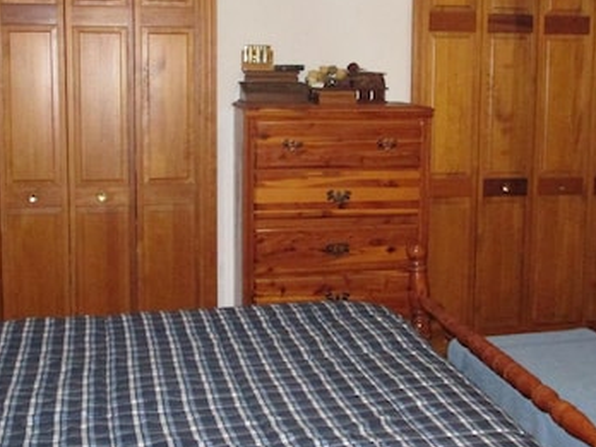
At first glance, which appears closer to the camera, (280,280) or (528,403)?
(528,403)

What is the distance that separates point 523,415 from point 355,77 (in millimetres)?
1752

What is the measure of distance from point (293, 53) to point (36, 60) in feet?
3.79

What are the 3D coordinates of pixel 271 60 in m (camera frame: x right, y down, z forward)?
(-0.12, -0.73, 4.00)

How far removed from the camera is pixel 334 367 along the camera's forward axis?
238 cm

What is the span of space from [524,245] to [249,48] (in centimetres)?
174

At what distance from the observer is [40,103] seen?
13.1 ft

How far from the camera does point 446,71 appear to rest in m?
4.32

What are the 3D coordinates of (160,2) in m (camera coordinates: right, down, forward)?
(-0.62, -1.00, 4.01)

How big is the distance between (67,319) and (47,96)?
4.98 feet

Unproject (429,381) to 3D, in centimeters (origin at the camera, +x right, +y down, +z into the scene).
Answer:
(33, 39, 225)

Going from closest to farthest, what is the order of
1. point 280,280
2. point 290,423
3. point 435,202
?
1. point 290,423
2. point 280,280
3. point 435,202

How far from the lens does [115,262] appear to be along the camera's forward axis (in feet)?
13.7

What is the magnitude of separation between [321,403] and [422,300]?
95cm

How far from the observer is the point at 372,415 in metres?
2.06

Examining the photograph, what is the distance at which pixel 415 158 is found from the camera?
12.2 ft

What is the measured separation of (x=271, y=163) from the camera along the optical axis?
3644 millimetres

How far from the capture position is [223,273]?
425 centimetres

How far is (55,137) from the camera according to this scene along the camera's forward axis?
405 centimetres

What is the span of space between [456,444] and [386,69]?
2645 mm

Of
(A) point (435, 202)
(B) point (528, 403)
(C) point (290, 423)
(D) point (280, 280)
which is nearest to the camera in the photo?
(C) point (290, 423)

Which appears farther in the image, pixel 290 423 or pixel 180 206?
pixel 180 206

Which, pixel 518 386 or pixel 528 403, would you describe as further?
pixel 528 403
